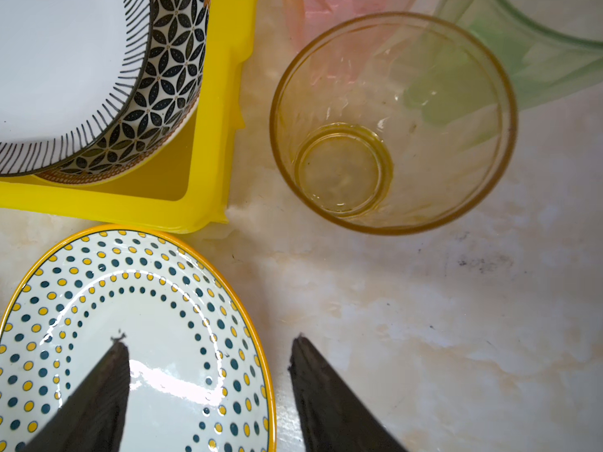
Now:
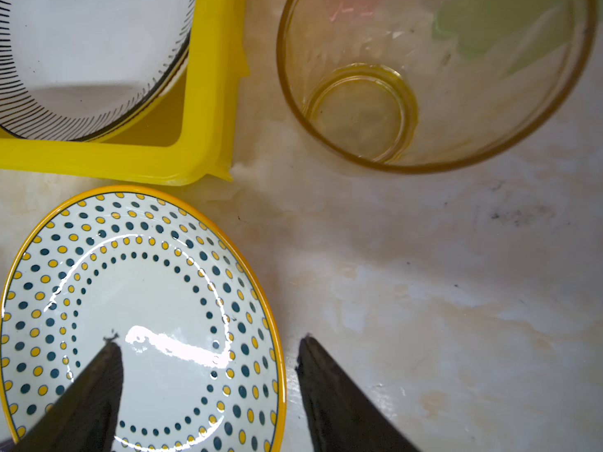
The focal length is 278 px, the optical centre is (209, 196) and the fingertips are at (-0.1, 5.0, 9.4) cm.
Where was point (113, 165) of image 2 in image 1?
[123, 213]
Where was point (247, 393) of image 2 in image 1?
[238, 431]
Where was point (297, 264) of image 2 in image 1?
[287, 302]
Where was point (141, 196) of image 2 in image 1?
[142, 234]
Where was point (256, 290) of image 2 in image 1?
[249, 327]
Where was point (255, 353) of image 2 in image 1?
[247, 390]
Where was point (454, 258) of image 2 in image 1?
[428, 300]
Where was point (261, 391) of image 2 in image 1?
[253, 429]
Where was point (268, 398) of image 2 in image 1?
[259, 435]
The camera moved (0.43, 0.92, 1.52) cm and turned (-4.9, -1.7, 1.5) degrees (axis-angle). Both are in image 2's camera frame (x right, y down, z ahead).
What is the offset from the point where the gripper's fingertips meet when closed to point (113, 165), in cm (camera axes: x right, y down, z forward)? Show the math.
Match in image 1: (123, 213)
Lens distortion: small, but non-square pixels can throw off triangulation
Depth by eye ≈ 10.8 cm
Right of the camera = (x - centre x) * depth / focal length = (113 - 209) * 10.8 / 278 = -3.7 cm
Down from the camera = (y - centre y) * depth / focal length = (165 - 196) * 10.8 / 278 = -1.2 cm
From the fingertips = (right, down, depth) - fingertips = (-3.7, -1.2, 10.8) - (-0.1, 5.0, 9.4) = (-3.6, -6.2, 1.4) cm
If I closed now, would that point be between the fingertips? no
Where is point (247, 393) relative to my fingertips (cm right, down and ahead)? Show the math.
Match in image 1: (238, 431)
Lens distortion: small
With the camera's turn undone = (238, 431) rotated by (4.9, 1.7, -1.5) degrees = (250, 393)
Disparity in x = 250 - 247 = 3 px, too small to triangulate
Depth by eye ≈ 17.1 cm
Right of the camera ≈ 2.3 cm
Down from the camera ≈ 11.4 cm
From the fingertips = (right, down, depth) - fingertips = (2.3, 11.4, 17.1) - (-0.1, 5.0, 9.4) = (2.4, 6.4, 7.7) cm
If I closed now, would that point be between the fingertips? no
